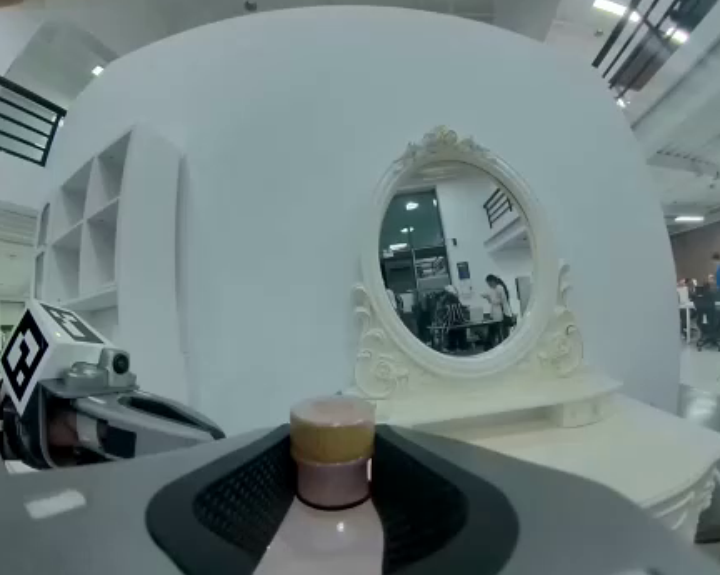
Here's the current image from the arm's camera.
The depth of the spot at (x=377, y=80) is 0.75 m.
The 3D distance between the spot at (x=322, y=165) and the spot at (x=255, y=155) comes to 0.28 m.
In this photo, of the spot at (x=252, y=439) and the spot at (x=322, y=165), the one closer to the camera is the spot at (x=252, y=439).
The spot at (x=255, y=155) is at a depth of 0.83 m.
The spot at (x=260, y=95) lies at roughly 0.85 m from the camera.
The distance between the lens and the spot at (x=555, y=432) is 0.47 m.
